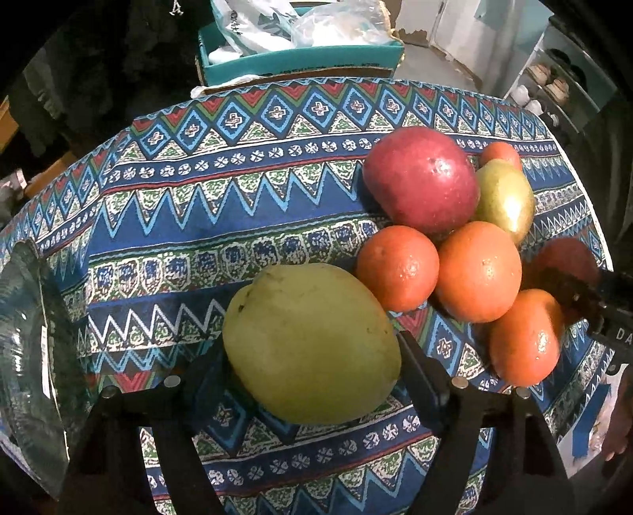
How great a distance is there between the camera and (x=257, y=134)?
168 mm

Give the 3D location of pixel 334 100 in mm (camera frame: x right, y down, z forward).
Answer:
(17, -147, 178)

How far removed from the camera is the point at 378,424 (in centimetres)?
12.1

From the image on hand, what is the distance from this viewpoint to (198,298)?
12.8cm

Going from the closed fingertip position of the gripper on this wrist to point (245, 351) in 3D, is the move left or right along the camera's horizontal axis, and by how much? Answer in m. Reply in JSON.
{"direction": "left", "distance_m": 0.024}

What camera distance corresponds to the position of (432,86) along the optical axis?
0.635 ft

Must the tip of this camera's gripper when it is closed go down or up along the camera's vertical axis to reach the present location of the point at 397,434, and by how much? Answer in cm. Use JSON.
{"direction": "down", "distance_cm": 6.9}

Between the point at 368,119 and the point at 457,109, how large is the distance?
4.87 inches

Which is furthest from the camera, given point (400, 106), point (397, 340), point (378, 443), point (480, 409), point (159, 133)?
point (400, 106)

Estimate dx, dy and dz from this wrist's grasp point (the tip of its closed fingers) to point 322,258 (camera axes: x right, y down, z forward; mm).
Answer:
(5, -40, 20)

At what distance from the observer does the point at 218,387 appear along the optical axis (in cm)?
8.2

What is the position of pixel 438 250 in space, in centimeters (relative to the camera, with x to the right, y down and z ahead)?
(7.3, -1.0, 13.0)

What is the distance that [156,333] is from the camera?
11.4 centimetres

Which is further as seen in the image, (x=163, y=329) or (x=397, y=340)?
(x=163, y=329)

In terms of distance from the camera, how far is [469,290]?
0.363 feet

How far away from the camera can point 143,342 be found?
0.11 meters

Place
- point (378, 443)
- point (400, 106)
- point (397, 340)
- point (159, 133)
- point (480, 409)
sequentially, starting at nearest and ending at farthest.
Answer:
point (480, 409), point (397, 340), point (378, 443), point (159, 133), point (400, 106)

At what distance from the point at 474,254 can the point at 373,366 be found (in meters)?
0.08

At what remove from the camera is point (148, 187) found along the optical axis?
0.14 m

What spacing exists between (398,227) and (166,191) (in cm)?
15.3

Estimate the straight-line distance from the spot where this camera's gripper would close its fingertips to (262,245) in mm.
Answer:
60

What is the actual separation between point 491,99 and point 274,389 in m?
0.40

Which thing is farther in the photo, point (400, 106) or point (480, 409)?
point (400, 106)

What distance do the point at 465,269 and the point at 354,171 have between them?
0.11m

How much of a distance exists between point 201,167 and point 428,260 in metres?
0.16

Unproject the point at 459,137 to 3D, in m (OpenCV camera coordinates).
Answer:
(0.151, -0.136, 0.194)
